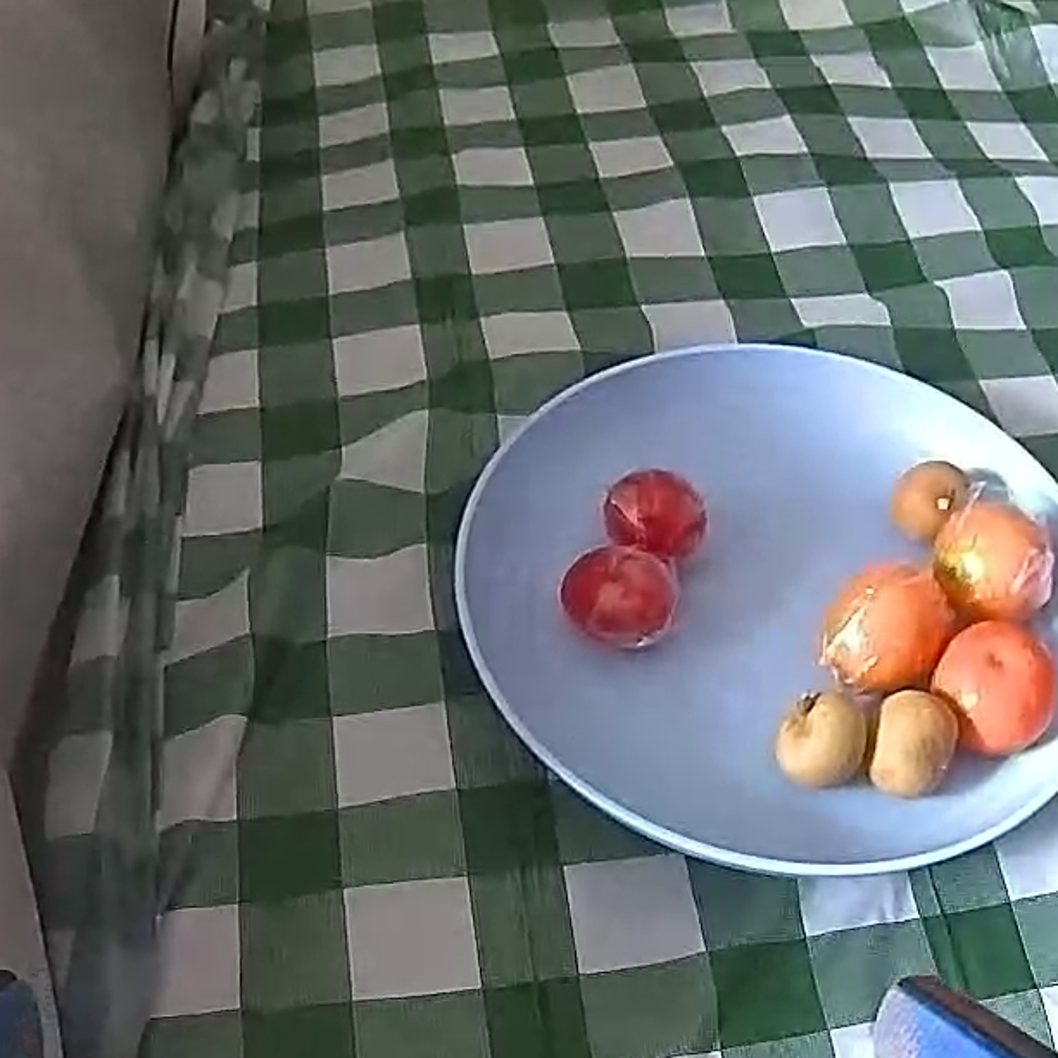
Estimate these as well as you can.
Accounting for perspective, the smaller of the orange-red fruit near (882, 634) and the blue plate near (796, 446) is the orange-red fruit.
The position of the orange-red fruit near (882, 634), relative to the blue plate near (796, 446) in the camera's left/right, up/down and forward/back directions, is 6 mm right, 65 mm down and 70 mm back.
